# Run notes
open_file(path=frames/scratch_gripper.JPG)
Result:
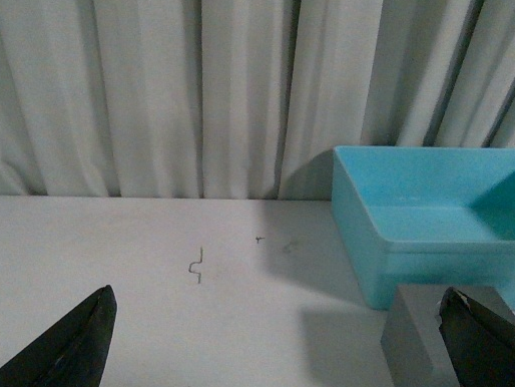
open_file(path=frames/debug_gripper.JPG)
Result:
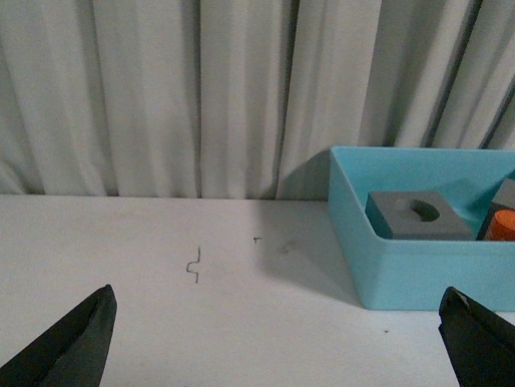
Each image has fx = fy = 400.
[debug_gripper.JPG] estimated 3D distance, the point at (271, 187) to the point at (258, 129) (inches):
4
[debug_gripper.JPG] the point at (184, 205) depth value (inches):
25
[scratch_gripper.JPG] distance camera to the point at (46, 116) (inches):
22
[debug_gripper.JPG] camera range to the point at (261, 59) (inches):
21
